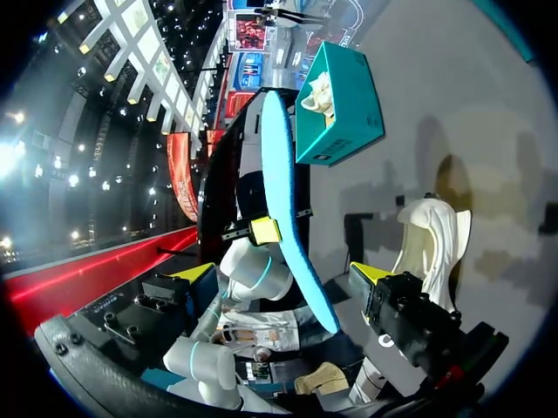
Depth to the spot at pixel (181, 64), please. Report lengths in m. 5.04
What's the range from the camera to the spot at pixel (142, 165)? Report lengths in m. 4.62
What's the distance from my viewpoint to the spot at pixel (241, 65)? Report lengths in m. 5.73
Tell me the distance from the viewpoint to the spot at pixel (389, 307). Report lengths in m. 0.06
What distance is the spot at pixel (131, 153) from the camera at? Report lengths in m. 4.08
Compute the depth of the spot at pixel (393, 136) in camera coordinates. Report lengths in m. 0.35
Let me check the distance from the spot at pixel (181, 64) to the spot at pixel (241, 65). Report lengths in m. 2.54
